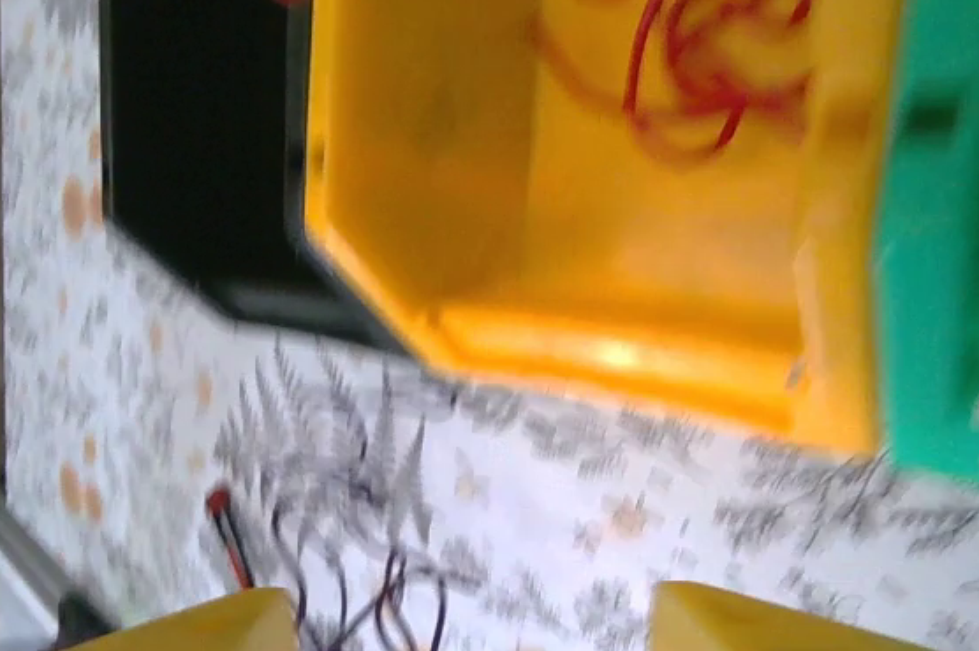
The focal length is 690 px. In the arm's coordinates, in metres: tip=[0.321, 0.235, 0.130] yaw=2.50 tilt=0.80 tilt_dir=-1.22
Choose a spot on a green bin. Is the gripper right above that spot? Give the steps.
Green bin: pixel (953, 197)
Where the gripper would land: (755, 475)
Error right in the image ≈ 0.050 m
Error up in the image ≈ 0.055 m
Image right, in the arm's axes = (cos(yaw), sin(yaw)) = (cos(2.50), sin(2.50)) = (-0.801, 0.598)
Image up, in the arm's axes = (-sin(yaw), cos(yaw)) = (-0.598, -0.801)
Move = error right × image right + error up × image up = 0.050 × (-0.801, 0.598) + 0.055 × (-0.598, -0.801) = (-0.073, -0.014) m
Target = tip + move = (0.321, 0.235) + (-0.073, -0.014) = (0.248, 0.221) m
Length of the move = √((-0.073)² + (-0.014)²) = 0.074 m
Lined up (within 0.02 m)? 0.074 ≥ 0.02, so no
